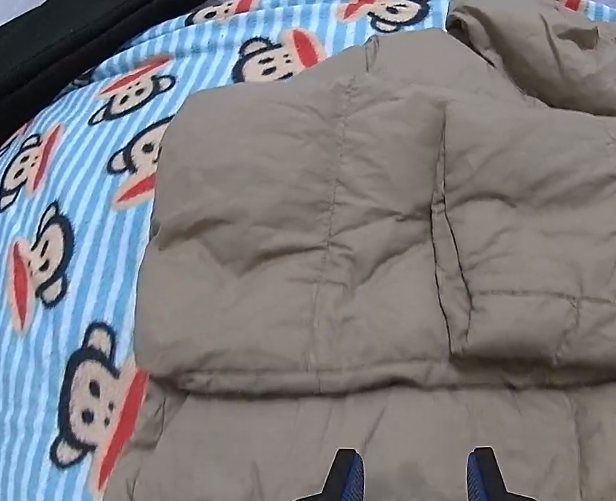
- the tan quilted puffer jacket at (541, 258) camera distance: 17 cm
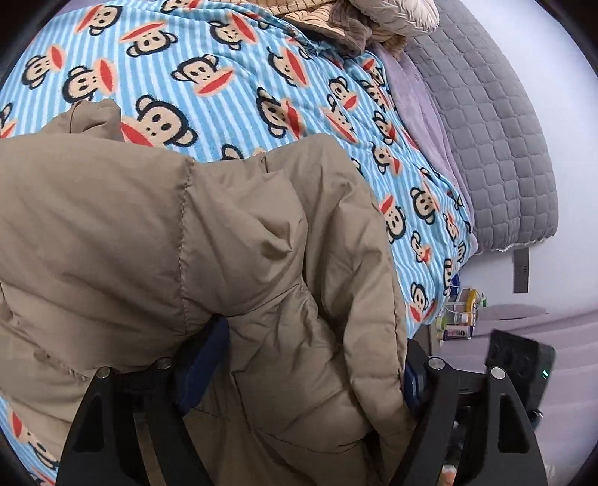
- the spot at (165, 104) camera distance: 17 cm
